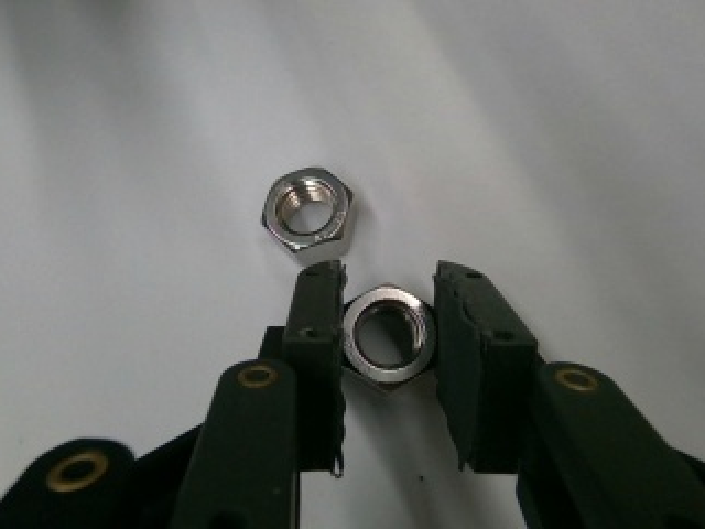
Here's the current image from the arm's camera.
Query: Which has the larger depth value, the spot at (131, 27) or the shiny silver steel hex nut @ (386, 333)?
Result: spot at (131, 27)
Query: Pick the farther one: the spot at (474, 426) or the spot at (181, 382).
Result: spot at (181, 382)
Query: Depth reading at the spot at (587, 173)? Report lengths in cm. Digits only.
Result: 12.6
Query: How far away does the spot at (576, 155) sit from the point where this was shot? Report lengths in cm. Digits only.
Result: 12.9
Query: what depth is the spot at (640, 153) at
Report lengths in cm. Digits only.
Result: 12.7
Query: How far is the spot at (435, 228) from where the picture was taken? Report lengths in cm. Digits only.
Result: 12.5
